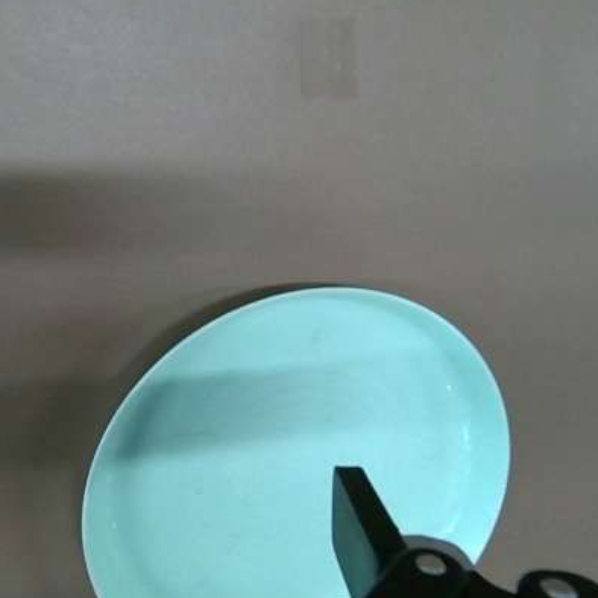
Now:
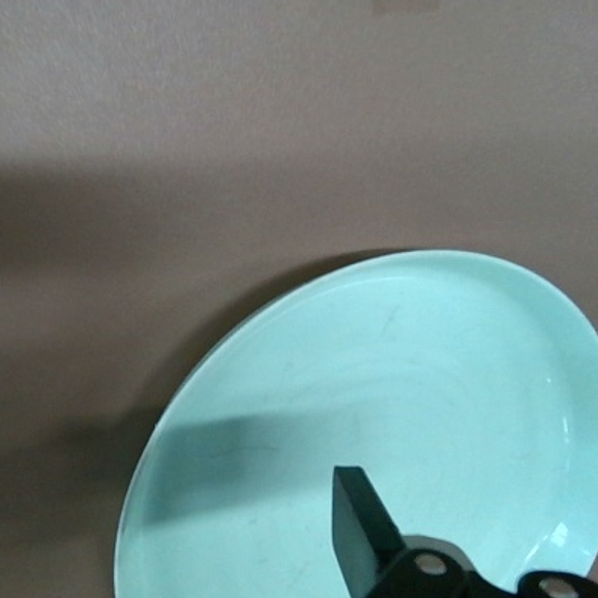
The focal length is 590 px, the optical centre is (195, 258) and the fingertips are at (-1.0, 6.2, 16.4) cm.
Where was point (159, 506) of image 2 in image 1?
[122, 472]
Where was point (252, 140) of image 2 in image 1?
[209, 189]
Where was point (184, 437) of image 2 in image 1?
[142, 420]
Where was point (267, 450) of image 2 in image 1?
[211, 436]
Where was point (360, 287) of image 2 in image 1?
[291, 311]
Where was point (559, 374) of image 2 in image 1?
[460, 394]
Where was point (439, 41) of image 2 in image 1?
[357, 122]
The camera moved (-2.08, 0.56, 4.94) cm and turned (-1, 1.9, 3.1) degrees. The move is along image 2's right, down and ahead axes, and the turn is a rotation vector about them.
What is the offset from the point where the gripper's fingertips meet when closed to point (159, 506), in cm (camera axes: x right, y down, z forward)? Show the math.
Same point in image 1: (122, 472)
Lens distortion: small
Without the rotation = (122, 472) rotated by (1, -1.9, -3.1) degrees = (114, 465)
Parallax in x = 114 − 159 = -45 px
Pixels from centre = 114 − 195 = -81 px
Depth = (focal length × move right − pixels from centre × move ahead) ÷ parallax = (590 × (-2.08) − (-81) × 4.94) ÷ (-45) = (-1227.2 − (-400.14)) ÷ (-45) = -827.06 ÷ (-45) = 18.4 cm
Right of the camera = (x − centre x) × depth ÷ focal length = (159 − 195) × 18.4 ÷ 590 = -1.1 cm
Down from the camera = (y − centre y) × depth ÷ focal length = (506 − 258) × 18.4 ÷ 590 = 7.7 cm
From the fingertips = (right, down, depth) − fingertips = (-1.1, 7.7, 18.4) − (-1.0, 6.2, 16.4) = (-0.1, 1.5, 2.0) cm
Between the fingers? no
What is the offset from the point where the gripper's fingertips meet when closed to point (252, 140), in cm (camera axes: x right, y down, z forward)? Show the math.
Same point in image 1: (209, 189)
Lens distortion: small
Without the rotation = (209, 189) rotated by (1, -1.9, -3.1) degrees = (185, 178)
Parallax in x = 185 − 252 = -67 px
Pixels from centre = 185 − 195 = -10 px
Depth = (focal length × move right − pixels from centre × move ahead) ÷ parallax = (590 × (-2.08) − (-10) × 4.94) ÷ (-67) = (-1227.2 − (-49.4)) ÷ (-67) = -1177.8 ÷ (-67) = 17.6 cm
Right of the camera = (x − centre x) × depth ÷ focal length = (252 − 195) × 17.6 ÷ 590 = 1.7 cm
Down from the camera = (y − centre y) × depth ÷ focal length = (140 − 258) × 17.6 ÷ 590 = -3.5 cm
From the fingertips = (right, down, depth) − fingertips = (1.7, -3.5, 17.6) − (-1.0, 6.2, 16.4) = (2.7, -9.7, 1.2) cm
Between the fingers? no
